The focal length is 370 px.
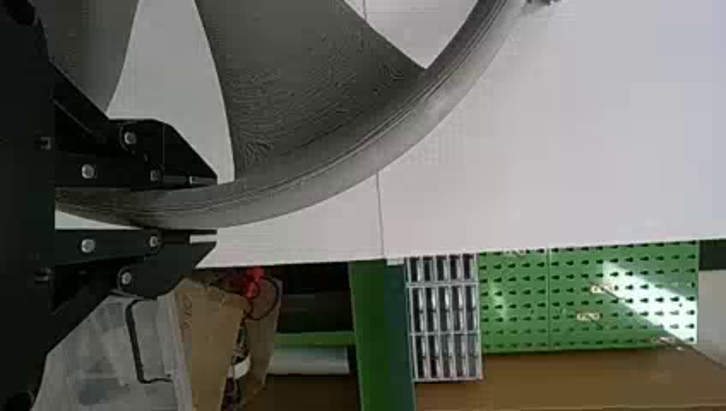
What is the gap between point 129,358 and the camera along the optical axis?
2.838ft

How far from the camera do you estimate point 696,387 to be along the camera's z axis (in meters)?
1.08

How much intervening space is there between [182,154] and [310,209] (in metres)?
0.33

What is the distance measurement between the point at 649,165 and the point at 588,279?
102.3 cm

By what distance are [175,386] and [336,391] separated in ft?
1.79

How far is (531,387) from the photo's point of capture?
44.54 inches

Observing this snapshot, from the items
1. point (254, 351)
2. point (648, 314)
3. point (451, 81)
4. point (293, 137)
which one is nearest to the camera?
point (451, 81)

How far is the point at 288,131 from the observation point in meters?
0.14

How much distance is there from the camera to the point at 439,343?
1184 mm

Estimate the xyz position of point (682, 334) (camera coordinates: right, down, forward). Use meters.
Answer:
(1.100, 0.437, 1.267)

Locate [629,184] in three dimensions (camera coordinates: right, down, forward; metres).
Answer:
(0.300, -0.028, 0.415)

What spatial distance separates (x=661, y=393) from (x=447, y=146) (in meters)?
1.17

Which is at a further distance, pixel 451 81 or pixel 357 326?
pixel 357 326

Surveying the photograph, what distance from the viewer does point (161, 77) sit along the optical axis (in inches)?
17.80

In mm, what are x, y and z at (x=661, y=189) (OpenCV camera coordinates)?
(335, -22, 413)

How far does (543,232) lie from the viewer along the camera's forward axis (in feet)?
1.42

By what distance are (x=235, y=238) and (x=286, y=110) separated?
1.180 feet

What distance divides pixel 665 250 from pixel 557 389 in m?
0.61

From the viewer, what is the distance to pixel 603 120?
40.9cm

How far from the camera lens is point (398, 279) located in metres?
0.46

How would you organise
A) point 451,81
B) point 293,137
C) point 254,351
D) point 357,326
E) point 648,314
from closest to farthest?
1. point 451,81
2. point 293,137
3. point 357,326
4. point 254,351
5. point 648,314

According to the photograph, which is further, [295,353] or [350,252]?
[295,353]

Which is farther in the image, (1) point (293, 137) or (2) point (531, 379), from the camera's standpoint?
(2) point (531, 379)
